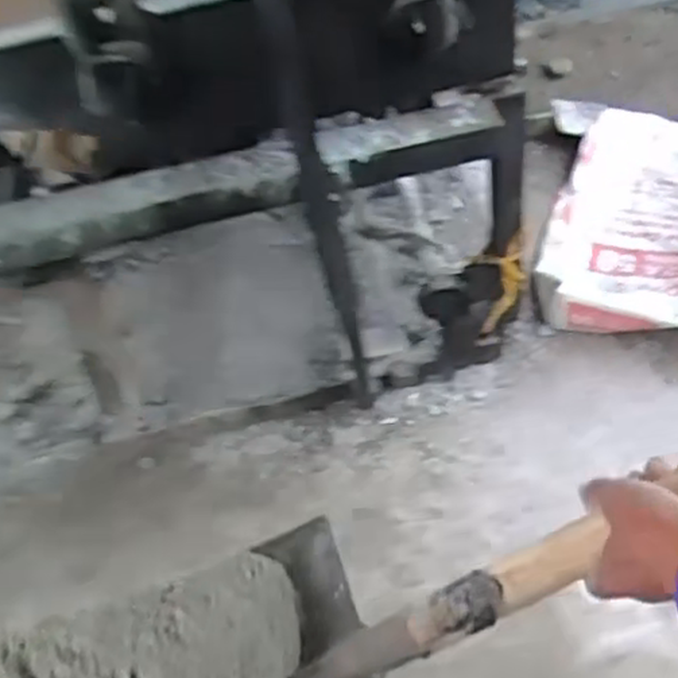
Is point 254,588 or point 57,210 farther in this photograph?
point 57,210

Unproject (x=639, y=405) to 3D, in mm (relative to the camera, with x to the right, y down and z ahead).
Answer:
(555, 123, 1522)

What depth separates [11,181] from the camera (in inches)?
61.27

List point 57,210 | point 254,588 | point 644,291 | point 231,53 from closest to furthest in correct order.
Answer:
point 254,588 → point 231,53 → point 57,210 → point 644,291

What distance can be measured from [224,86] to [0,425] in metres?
0.98

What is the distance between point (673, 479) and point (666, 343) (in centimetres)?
102.4

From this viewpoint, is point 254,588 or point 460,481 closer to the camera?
point 254,588

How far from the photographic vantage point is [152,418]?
162.3 centimetres

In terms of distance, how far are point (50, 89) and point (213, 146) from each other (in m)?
0.28

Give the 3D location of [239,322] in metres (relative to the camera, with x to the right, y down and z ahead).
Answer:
(-0.208, -0.039, 1.852)

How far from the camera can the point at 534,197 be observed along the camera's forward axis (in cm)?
177.3

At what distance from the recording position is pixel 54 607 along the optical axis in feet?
5.12

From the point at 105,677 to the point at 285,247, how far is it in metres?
1.30

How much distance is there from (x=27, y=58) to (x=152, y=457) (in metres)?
0.86

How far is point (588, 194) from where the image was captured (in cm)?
178.8

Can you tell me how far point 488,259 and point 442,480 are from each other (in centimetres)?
41.0

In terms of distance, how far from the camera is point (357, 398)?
1.61 metres

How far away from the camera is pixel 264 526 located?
152.5cm

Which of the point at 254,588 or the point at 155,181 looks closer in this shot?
the point at 254,588

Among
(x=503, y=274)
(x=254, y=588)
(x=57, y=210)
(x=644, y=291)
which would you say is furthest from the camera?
(x=644, y=291)

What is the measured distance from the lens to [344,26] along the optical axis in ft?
3.39

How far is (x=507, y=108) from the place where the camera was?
3.828ft

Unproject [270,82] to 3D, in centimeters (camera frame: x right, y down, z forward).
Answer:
(-9.2, -34.6, 113.3)
